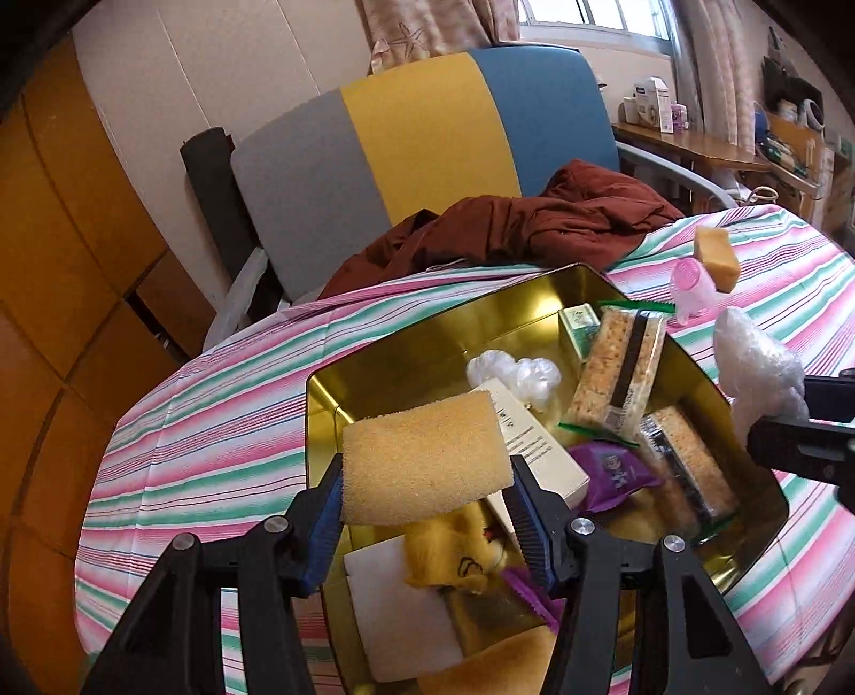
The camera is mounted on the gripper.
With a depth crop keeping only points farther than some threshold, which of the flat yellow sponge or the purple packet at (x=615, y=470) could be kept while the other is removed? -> the purple packet
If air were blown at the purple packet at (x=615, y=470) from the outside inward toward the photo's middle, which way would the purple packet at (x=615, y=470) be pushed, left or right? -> left
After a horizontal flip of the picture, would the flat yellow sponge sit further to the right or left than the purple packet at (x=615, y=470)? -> right
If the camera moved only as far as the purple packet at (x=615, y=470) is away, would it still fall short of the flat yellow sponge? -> no
